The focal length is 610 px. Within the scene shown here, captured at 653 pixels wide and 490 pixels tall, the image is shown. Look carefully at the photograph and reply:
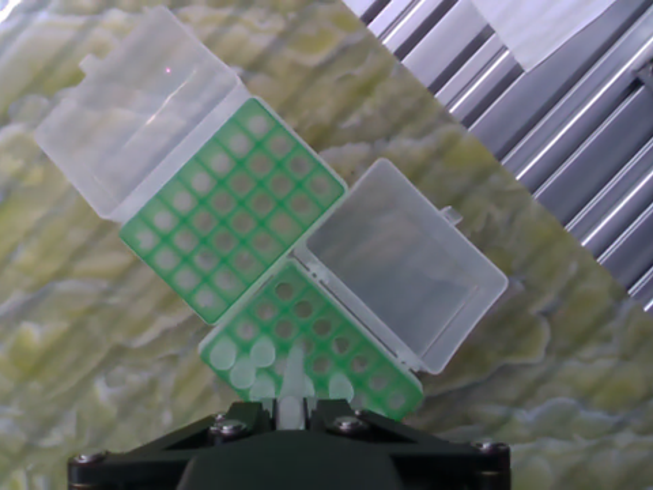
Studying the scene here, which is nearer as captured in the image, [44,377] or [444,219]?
[444,219]

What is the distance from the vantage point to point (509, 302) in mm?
536

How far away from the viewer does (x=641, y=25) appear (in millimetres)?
524

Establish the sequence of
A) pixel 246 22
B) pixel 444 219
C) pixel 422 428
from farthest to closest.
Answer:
pixel 422 428
pixel 246 22
pixel 444 219

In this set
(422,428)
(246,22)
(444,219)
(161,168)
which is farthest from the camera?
(422,428)

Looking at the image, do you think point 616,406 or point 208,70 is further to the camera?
point 616,406

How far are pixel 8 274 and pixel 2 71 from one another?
0.167 meters

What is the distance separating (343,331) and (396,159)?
0.185m

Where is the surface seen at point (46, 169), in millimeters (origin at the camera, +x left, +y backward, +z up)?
(232, -503, 63)

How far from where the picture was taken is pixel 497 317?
53.7cm

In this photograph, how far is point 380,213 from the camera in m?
0.521

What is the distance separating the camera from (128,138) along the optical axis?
0.502 metres

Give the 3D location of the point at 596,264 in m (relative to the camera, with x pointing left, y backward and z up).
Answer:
(-0.230, -0.538, -0.017)

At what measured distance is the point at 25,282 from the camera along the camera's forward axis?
20.08 inches

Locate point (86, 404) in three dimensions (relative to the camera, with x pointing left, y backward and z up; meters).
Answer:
(0.206, -0.523, -0.137)

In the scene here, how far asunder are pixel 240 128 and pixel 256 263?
0.277ft

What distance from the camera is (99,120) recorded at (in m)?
0.500

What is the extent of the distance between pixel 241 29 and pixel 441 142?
19.0 cm

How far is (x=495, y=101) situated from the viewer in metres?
0.523

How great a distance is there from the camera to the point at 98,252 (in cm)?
51.1

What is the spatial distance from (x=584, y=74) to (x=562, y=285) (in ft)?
0.585

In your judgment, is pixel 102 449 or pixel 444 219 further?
pixel 102 449

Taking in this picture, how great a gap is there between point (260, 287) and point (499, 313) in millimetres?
244
